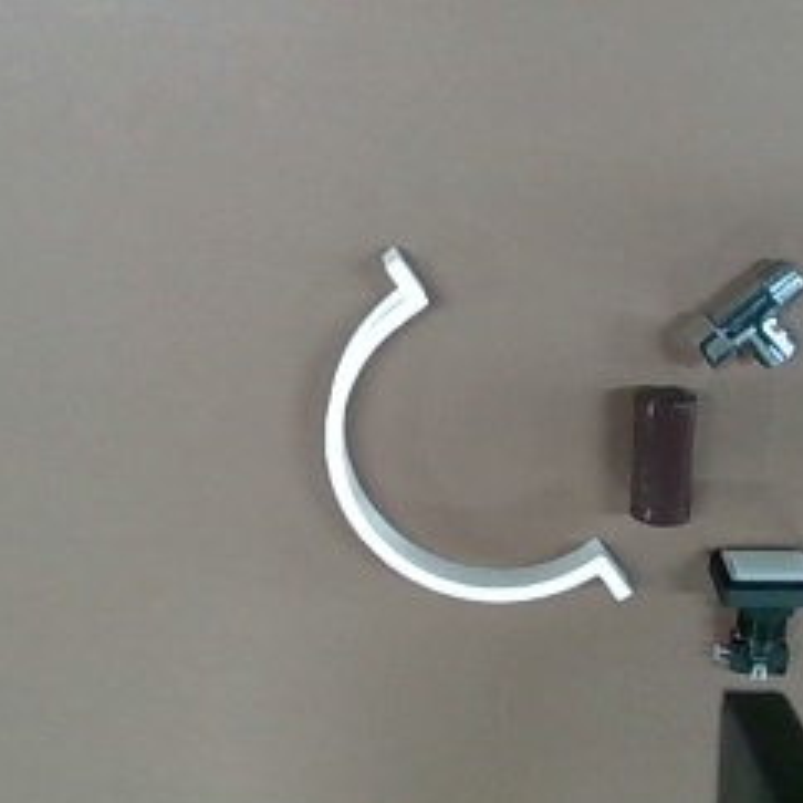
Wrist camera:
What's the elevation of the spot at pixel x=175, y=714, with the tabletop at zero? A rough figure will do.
0 centimeters
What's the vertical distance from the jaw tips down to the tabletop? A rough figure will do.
44 centimeters
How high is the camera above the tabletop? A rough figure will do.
59 centimeters
